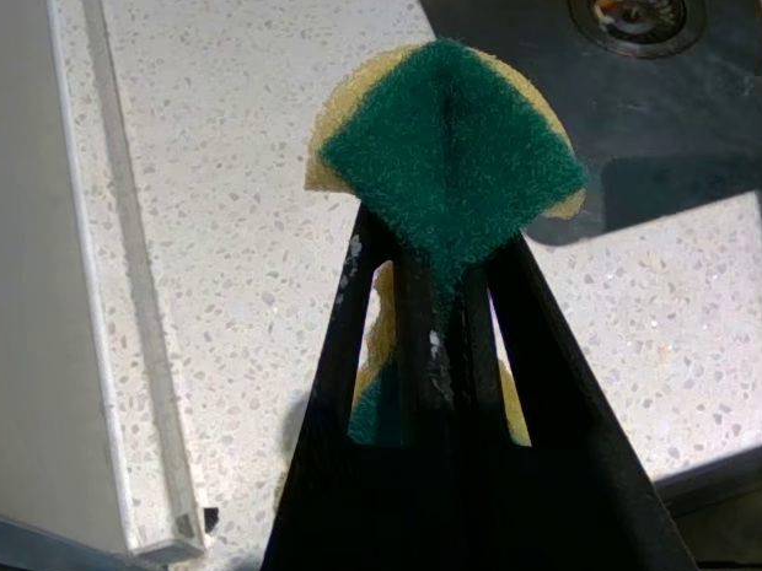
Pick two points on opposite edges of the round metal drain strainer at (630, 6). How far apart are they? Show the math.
Physical size ≈ 11.8 cm
Endpoints: (569, 6), (703, 6)
Size in pixels = 703 - 569 = 134 px
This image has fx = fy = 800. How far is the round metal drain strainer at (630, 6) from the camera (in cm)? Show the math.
Depth = focal length × physical size / size in pixels = 800 × 11.8 / 134 = 70.4 cm
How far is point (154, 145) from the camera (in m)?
0.36
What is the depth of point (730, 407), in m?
0.31
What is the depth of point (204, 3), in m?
0.41
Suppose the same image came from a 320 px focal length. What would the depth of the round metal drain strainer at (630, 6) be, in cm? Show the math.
Depth = focal length × physical size / size in pixels = 320 × 11.8 / 134 = 28.2 cm
